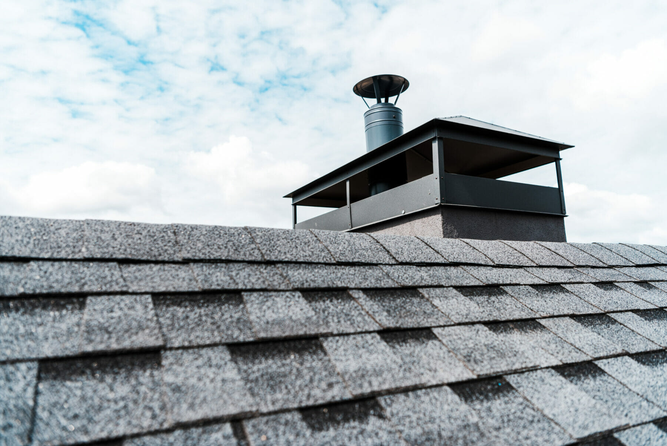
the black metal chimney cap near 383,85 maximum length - 0.31 m
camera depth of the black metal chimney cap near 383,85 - 2.48 m
